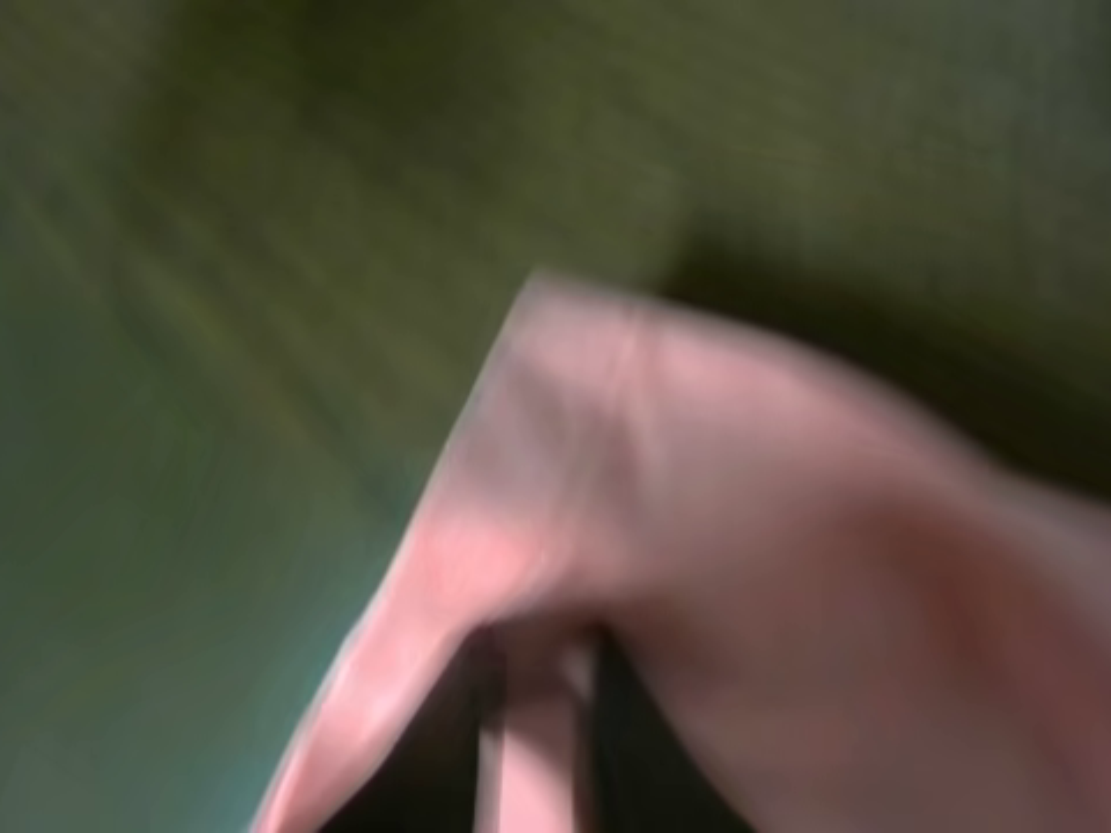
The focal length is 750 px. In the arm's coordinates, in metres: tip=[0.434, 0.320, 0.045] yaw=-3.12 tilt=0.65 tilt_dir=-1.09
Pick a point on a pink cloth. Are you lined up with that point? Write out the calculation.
Pink cloth: pixel (943, 651)
Where the gripper would land if lowered vertically: (624, 631)
Offset right in the picture ~ 0.054 m
Offset up in the picture ~ 0.001 m
Picture right, in the arm's axes = (cos(yaw), sin(yaw)) = (cos(-3.12), sin(-3.12)) = (-1.000, -0.022)
Picture up, in the arm's axes = (-sin(yaw), cos(yaw)) = (0.022, -1.000)
Move = offset right * picture right + offset up * picture up = 0.054 * (-1.000, -0.022) + 0.001 * (0.022, -1.000) = (-0.054, -0.002) m
New position = tip + move = (0.434, 0.320) + (-0.054, -0.002) = (0.380, 0.318) m
Distance to move = sqrt((-0.054)**2 + (-0.002)**2) = 0.054 m
Lined up (within 0.02 m)? 0.054 >= 0.02, so no
